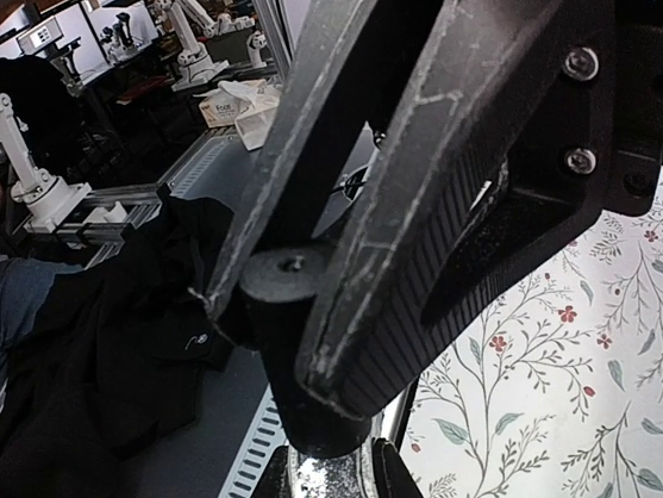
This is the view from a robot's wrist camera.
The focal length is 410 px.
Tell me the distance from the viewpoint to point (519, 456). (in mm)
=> 263 millimeters
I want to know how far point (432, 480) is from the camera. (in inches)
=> 10.7 inches
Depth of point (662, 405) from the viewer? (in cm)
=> 24.4 centimeters
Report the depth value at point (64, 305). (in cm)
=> 51.2 centimeters
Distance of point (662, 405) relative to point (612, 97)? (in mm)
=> 333 millimeters
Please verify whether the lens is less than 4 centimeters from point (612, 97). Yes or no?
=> no
